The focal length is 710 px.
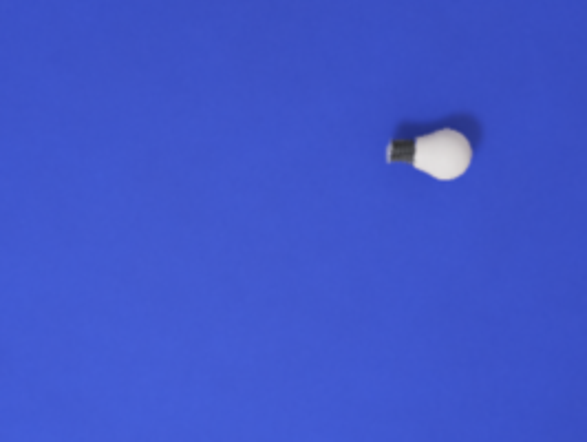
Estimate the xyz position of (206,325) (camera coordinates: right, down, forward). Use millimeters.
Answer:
(-50, 61, 413)

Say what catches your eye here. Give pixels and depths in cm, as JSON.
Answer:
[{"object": "bulb", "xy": [433, 153], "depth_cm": 35.2}]

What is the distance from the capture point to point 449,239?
0.386 meters

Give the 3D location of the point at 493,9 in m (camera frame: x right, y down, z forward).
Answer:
(0.098, -0.103, 0.352)

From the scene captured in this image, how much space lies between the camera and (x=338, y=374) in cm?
41.5

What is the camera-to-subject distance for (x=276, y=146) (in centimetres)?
38.0

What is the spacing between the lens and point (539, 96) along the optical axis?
36.1 cm

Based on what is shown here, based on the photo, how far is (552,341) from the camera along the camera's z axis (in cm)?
39.7

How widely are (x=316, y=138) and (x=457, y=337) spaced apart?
0.139m

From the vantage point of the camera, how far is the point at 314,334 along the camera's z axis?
0.409 m

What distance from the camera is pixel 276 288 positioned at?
0.403 metres

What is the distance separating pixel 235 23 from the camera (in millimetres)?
365
